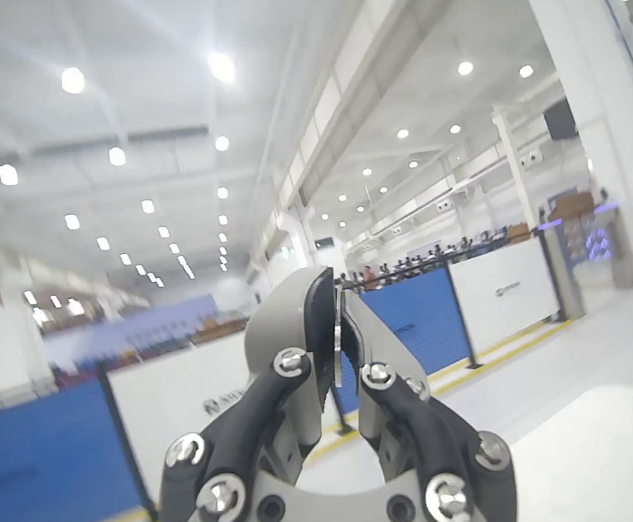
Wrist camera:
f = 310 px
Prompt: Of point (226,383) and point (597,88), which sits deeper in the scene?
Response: In this photo, of point (226,383) and point (597,88), the more distant one is point (597,88).

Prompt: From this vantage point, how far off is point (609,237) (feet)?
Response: Seen from the camera, point (609,237) lies at a depth of 10.3ft.

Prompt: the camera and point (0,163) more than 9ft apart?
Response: yes

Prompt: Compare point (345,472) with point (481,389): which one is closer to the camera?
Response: Of point (345,472) and point (481,389), the lower depth value goes to point (345,472).

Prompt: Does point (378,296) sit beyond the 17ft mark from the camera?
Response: no

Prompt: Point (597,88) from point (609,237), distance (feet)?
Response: The Euclidean distance from point (597,88) to point (609,237) measures 5.1ft.

